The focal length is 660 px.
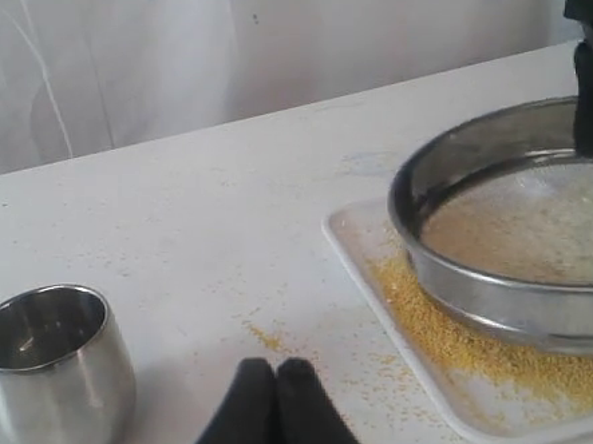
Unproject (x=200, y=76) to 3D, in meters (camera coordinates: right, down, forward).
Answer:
(-0.115, -0.173, 0.784)

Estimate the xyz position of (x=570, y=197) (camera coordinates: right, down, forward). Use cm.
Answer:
(19.3, -1.7, 47.8)

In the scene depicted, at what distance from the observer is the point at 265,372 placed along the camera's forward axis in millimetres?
110

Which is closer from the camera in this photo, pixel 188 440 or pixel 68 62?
pixel 188 440

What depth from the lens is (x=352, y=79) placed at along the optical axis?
860 mm

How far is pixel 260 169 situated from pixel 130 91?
0.739 ft

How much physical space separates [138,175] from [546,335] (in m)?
0.432

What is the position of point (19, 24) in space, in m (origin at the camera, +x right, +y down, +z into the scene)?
(-0.294, -0.209, 0.694)

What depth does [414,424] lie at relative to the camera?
0.349 metres

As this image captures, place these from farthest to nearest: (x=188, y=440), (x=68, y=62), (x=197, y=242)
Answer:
1. (x=68, y=62)
2. (x=197, y=242)
3. (x=188, y=440)

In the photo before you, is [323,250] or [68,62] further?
[68,62]

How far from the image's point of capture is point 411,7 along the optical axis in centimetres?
84.7

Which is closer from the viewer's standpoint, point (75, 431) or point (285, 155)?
point (75, 431)

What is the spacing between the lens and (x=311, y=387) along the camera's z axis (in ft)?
0.332

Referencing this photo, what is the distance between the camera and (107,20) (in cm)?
72.4

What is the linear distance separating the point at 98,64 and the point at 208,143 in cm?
16.1

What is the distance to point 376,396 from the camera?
0.368 meters

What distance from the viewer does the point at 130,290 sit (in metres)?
0.473

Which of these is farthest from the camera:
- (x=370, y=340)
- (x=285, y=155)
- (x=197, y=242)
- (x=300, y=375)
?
(x=285, y=155)

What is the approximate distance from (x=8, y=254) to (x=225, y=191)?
193 mm

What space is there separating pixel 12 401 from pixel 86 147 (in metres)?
0.518

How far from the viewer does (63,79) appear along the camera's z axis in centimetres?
73.4

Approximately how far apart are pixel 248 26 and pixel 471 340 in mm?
506
